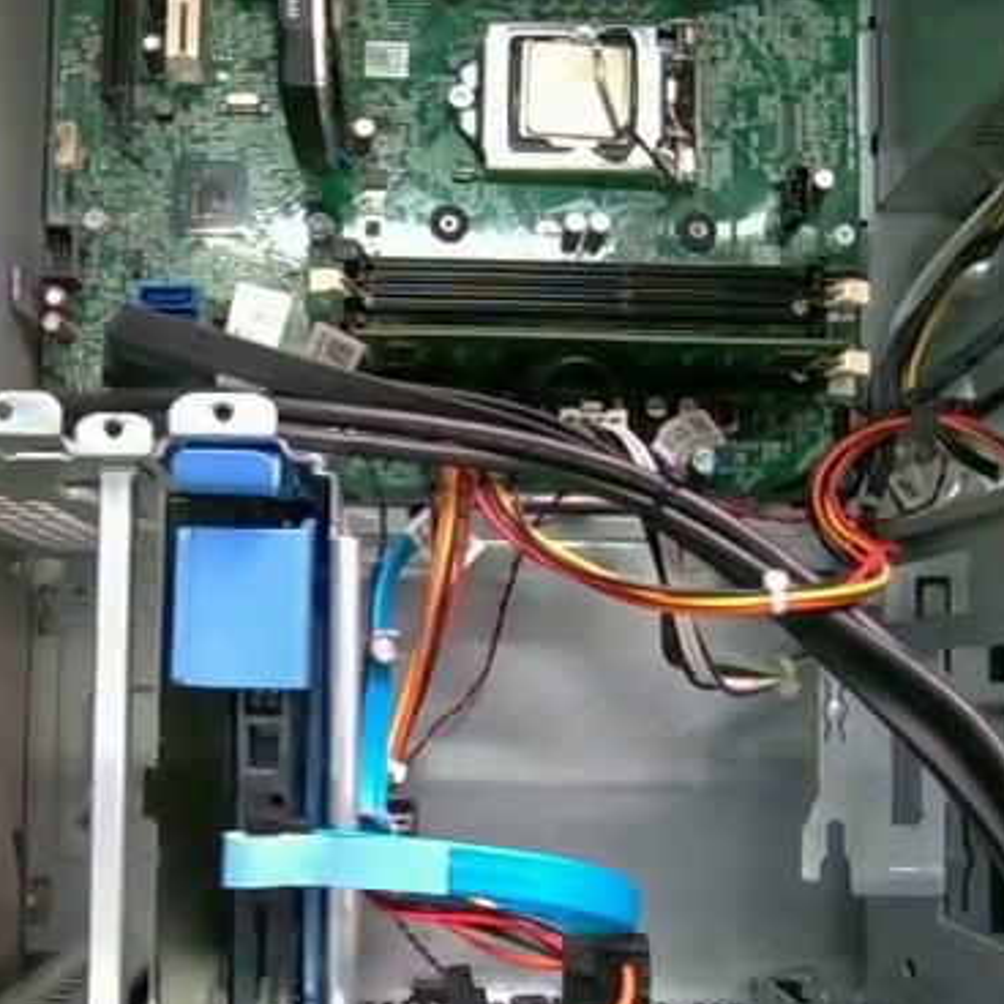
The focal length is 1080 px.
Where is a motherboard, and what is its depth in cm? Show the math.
Pixel: (563, 192)
Edges: (47, 233), (860, 233)
Size in pixels = 860 - 47 = 813 px
Actual size ~ 24.3 cm
Depth = focal length * actual size / size in pixels = 1080 * 24.3 / 813 = 32.3 cm
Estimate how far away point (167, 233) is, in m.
0.323
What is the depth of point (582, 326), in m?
0.318
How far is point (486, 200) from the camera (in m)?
0.325
